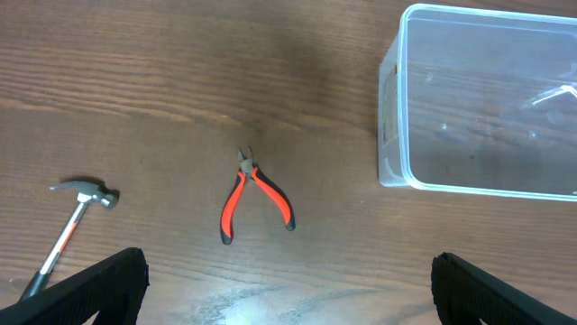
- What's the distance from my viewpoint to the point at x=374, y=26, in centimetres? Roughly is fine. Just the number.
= 39
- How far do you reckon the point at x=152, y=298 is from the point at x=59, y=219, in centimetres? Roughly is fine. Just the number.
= 14
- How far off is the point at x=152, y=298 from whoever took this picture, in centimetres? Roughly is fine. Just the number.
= 31
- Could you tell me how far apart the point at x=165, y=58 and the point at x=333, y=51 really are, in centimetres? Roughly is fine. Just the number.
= 21
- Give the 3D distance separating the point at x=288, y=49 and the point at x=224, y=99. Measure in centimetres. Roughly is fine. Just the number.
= 11
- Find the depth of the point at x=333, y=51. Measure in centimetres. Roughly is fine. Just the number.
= 38
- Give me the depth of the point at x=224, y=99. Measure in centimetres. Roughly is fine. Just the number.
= 36
